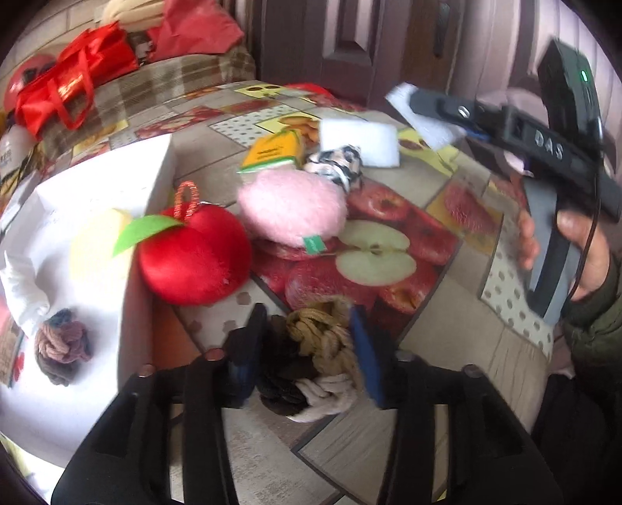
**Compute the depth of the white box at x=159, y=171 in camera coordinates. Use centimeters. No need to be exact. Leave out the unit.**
17

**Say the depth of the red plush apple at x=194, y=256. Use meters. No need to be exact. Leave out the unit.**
0.11

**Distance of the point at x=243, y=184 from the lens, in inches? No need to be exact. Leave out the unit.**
9

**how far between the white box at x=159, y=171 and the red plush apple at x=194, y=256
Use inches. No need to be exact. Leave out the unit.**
5

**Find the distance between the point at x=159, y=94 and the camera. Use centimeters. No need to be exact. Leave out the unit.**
50

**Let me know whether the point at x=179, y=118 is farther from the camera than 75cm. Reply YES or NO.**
NO

